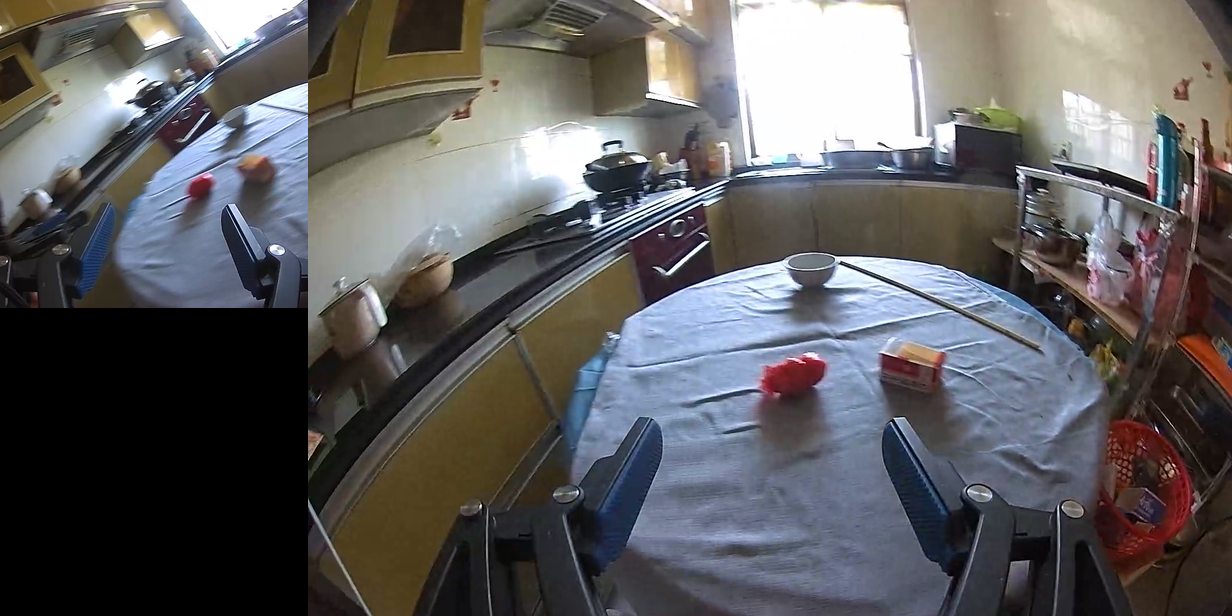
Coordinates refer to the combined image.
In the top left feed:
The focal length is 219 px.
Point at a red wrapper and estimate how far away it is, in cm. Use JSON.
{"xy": [201, 186], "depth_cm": 54.2}
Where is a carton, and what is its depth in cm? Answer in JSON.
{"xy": [257, 167], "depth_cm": 41.4}
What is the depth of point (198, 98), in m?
1.48
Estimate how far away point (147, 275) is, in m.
0.40
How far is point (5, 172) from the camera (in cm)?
104.7
